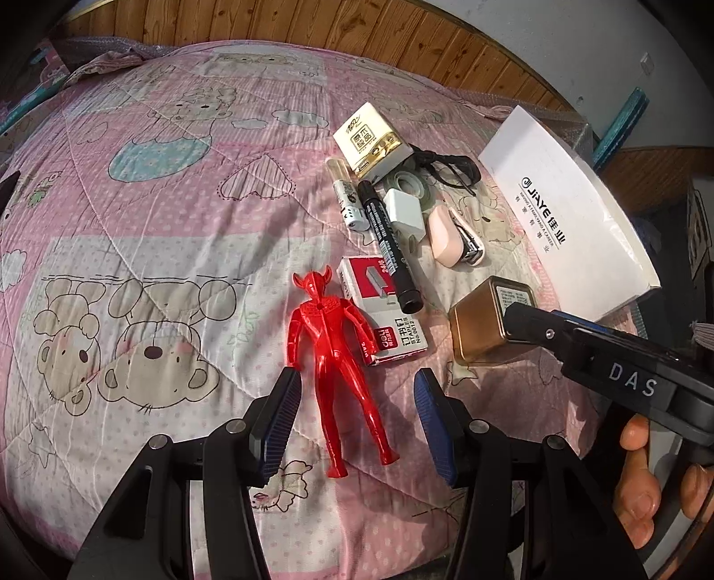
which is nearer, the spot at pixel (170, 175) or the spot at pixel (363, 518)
the spot at pixel (363, 518)

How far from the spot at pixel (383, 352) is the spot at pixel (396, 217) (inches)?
approx. 4.1 inches

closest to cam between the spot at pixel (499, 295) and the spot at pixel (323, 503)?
the spot at pixel (323, 503)

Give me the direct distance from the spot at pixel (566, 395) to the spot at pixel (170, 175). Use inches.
approx. 16.6 inches

